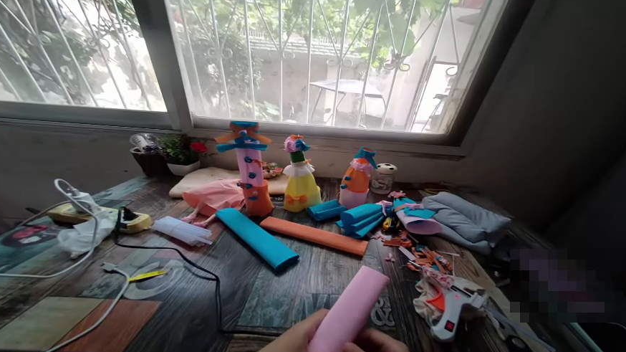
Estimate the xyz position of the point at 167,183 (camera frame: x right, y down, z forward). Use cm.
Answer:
(-45.8, 3.4, 76.5)

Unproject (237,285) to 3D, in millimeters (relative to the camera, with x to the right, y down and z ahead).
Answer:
(-125, 247, 383)

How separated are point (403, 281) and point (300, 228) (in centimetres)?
24.6

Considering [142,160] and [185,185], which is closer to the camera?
[185,185]

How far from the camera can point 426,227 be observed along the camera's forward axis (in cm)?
47.8

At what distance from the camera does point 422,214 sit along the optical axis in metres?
0.496

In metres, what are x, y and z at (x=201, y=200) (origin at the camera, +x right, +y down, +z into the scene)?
(-0.271, 0.081, 0.580)

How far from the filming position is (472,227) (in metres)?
0.483

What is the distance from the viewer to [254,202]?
56.9 centimetres

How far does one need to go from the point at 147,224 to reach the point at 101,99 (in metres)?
2.732

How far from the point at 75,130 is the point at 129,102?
97.78 inches

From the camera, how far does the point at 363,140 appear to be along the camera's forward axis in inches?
32.25

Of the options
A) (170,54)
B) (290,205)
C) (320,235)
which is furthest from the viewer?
(170,54)

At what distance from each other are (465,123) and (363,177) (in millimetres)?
455

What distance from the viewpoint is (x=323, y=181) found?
2.680 ft

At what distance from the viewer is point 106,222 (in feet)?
1.659

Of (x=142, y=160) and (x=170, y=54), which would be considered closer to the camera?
(x=170, y=54)

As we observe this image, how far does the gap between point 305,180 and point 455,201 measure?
40.6 centimetres

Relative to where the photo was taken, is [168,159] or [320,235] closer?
[320,235]

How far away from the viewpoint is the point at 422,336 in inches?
11.53

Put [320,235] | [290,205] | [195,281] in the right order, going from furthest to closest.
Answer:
1. [290,205]
2. [320,235]
3. [195,281]

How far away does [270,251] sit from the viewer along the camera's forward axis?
427 mm

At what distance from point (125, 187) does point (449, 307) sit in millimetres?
883
